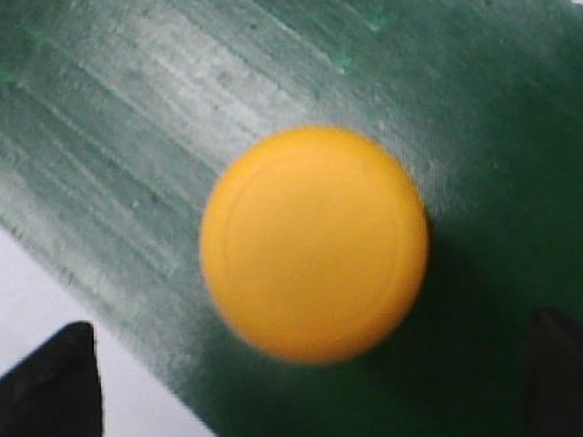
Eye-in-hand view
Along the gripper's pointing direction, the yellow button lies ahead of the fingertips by 11 mm.
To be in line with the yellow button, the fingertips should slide 2 mm left.
